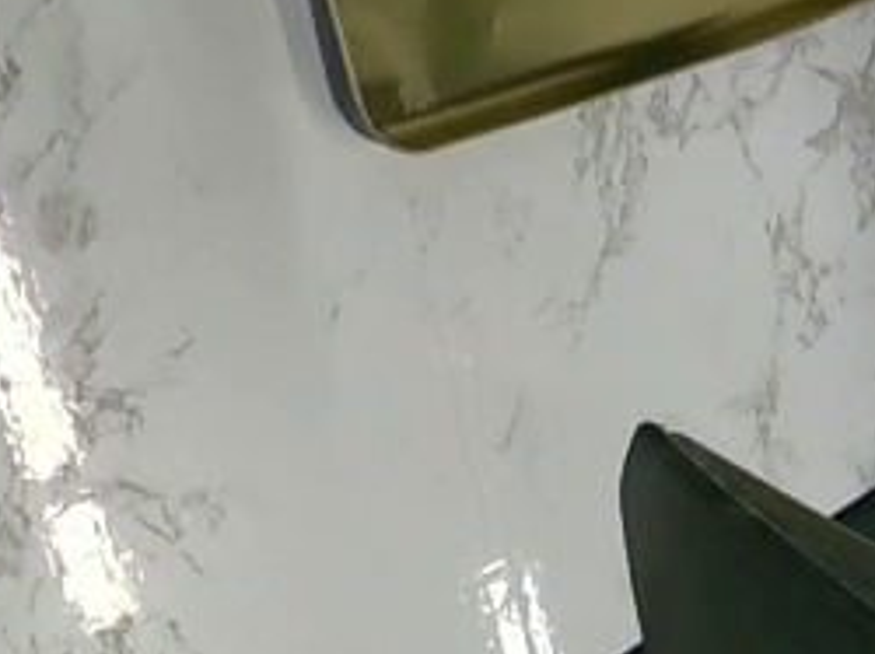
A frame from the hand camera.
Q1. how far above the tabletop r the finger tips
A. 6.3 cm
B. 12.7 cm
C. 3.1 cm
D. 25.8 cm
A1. B.

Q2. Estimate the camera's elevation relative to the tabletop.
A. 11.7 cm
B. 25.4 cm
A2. B.

